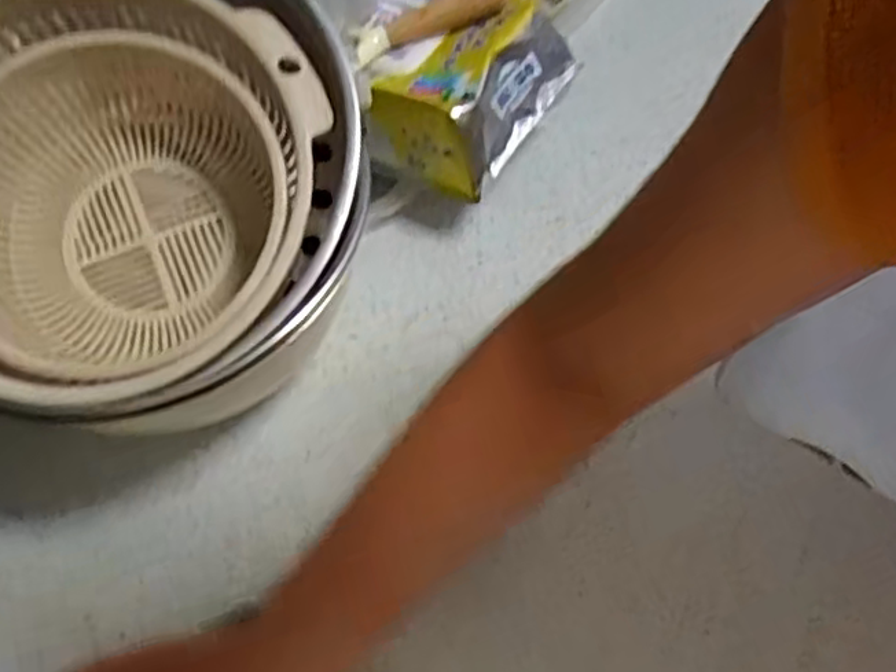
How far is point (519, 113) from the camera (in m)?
0.54
